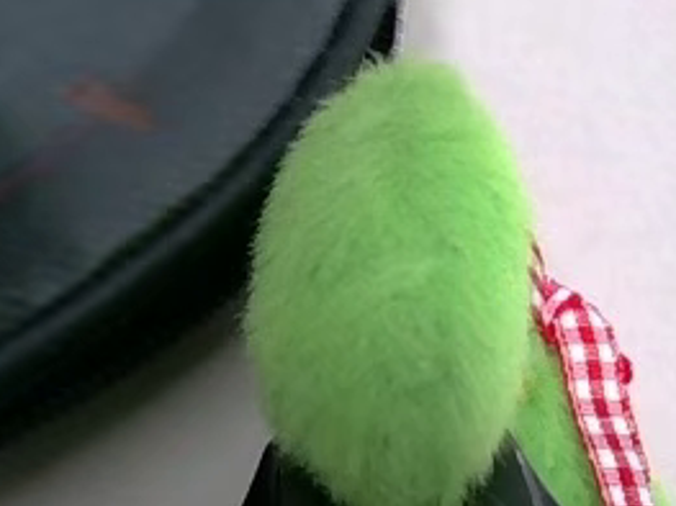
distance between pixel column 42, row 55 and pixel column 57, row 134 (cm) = 1.0
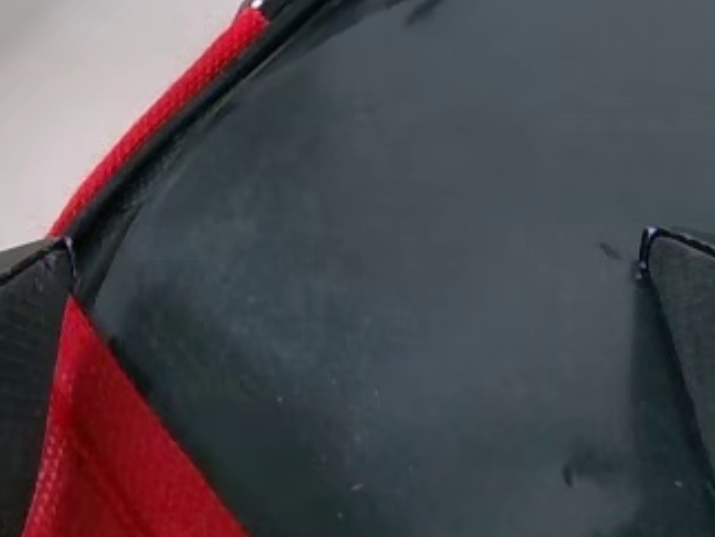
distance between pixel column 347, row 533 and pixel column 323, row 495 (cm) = 0.5
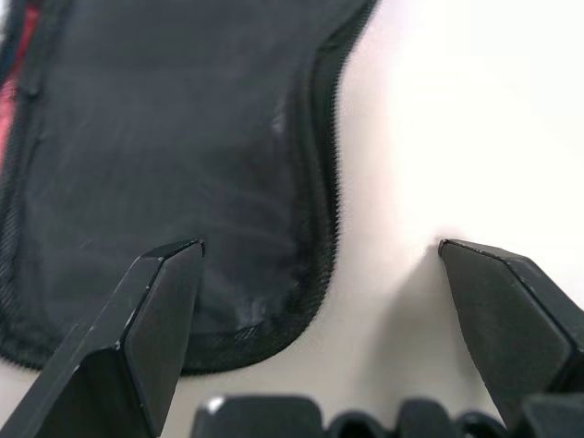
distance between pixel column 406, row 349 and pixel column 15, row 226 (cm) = 14.6
